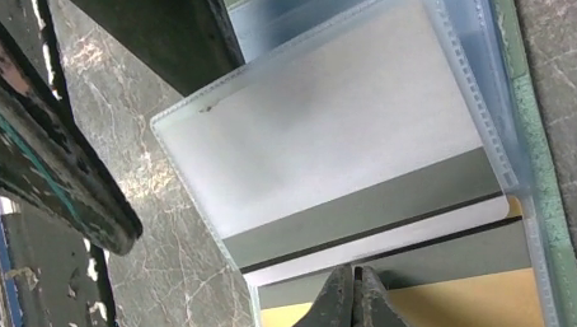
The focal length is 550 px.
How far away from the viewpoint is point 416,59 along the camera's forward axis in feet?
0.406

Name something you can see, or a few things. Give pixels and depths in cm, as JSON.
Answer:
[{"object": "gold card", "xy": [472, 316], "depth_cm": 13.1}, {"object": "grey striped card", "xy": [370, 208], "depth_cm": 14.2}]

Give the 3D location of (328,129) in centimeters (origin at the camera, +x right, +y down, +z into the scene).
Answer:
(1.0, -0.8, 13.9)

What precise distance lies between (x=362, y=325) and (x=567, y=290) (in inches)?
2.39

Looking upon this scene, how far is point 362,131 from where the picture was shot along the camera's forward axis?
13.5 cm

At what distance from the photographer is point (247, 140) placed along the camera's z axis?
152 mm

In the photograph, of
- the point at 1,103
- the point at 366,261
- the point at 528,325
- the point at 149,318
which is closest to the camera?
the point at 1,103

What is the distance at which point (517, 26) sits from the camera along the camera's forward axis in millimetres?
134

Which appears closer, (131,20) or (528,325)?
(528,325)

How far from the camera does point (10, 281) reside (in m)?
0.268

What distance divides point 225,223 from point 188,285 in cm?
5.0

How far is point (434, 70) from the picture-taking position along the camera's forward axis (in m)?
0.123

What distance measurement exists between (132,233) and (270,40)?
76 mm

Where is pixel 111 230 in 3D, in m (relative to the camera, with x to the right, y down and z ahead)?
(-0.037, 0.015, 0.121)

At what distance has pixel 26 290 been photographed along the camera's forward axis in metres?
0.262

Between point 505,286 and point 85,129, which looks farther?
point 85,129

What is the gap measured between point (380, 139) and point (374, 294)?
39 mm

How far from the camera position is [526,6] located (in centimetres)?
13.5
